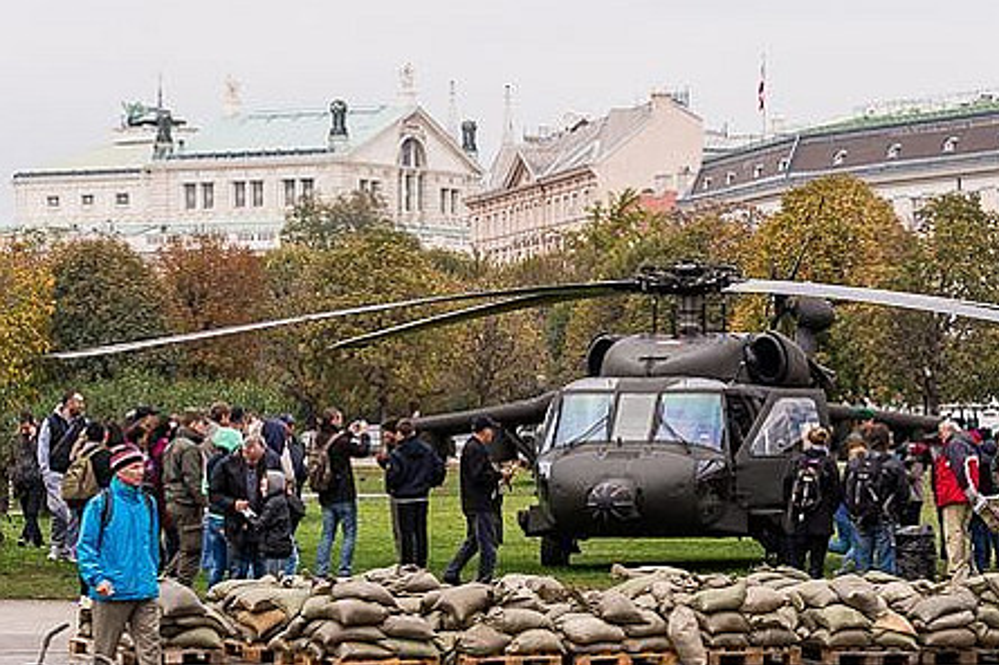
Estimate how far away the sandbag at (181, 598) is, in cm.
2251.6
